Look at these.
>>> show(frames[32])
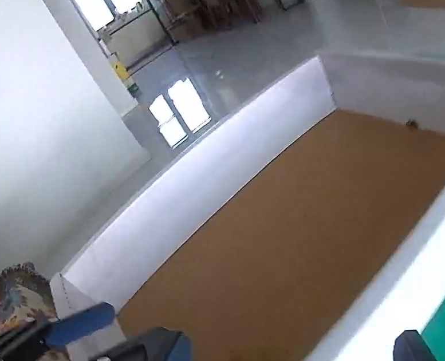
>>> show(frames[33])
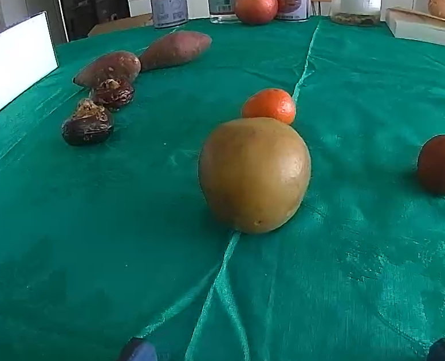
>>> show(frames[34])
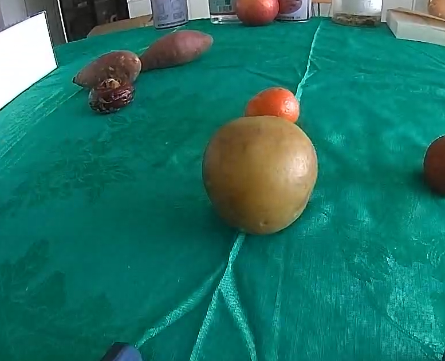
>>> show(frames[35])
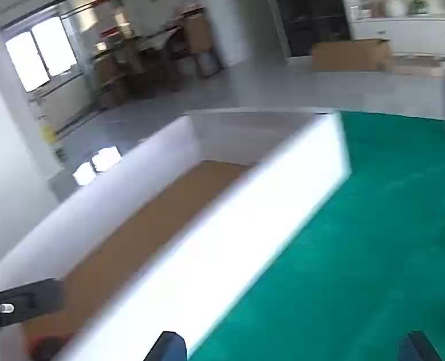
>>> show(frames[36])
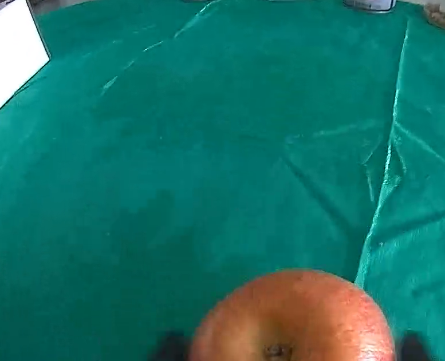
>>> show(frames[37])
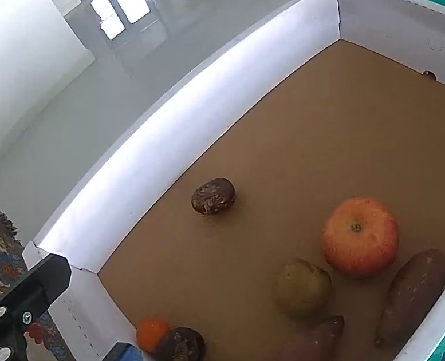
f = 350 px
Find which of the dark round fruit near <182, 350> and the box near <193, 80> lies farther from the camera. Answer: the box
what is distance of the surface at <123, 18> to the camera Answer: 2.22 m
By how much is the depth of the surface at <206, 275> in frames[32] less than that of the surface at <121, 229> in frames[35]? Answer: 0.17 m
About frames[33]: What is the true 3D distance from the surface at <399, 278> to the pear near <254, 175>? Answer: 0.07 m
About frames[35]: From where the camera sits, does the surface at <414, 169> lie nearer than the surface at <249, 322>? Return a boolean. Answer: false
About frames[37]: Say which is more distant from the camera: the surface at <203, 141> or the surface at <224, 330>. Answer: the surface at <203, 141>
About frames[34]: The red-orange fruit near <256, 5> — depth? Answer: 0.48 m
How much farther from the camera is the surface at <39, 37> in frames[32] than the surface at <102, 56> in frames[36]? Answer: 1.23 m
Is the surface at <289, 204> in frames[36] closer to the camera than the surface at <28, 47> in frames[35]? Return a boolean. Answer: true
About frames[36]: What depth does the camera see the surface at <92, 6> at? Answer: 0.52 m
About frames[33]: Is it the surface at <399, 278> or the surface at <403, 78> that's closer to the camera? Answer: the surface at <399, 278>
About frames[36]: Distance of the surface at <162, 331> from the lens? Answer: 0.14 m
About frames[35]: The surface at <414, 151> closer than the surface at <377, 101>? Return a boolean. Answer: true
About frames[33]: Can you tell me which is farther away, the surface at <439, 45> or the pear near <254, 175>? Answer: the surface at <439, 45>
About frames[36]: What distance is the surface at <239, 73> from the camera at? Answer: 0.27 m
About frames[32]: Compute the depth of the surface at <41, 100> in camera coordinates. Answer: 1.71 m
